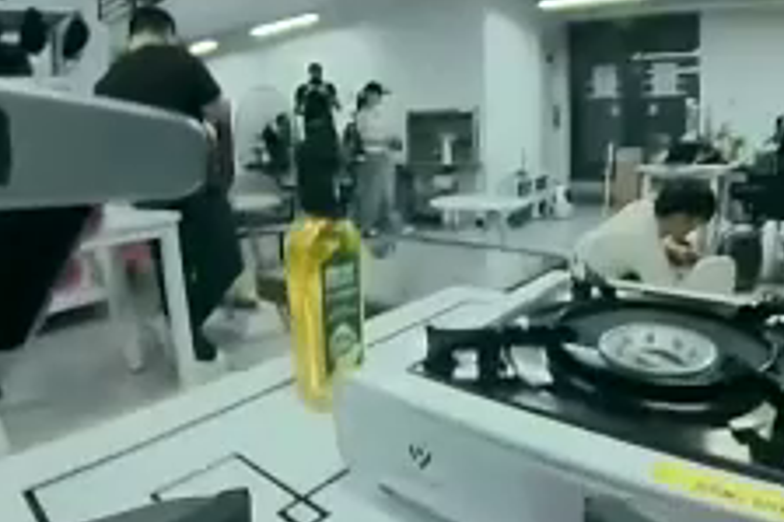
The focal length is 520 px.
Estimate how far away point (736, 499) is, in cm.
16.2
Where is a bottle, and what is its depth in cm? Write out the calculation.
Location: (323, 246)
Endpoints: (325, 134), (325, 408)
Size in pixels = 408 − 134 = 274 px
True size ≈ 21.1 cm
Distance = focal length × true size / size in pixels = 520 × 21.1 / 274 = 40.0 cm
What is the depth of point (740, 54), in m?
4.765
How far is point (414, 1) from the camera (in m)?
5.080
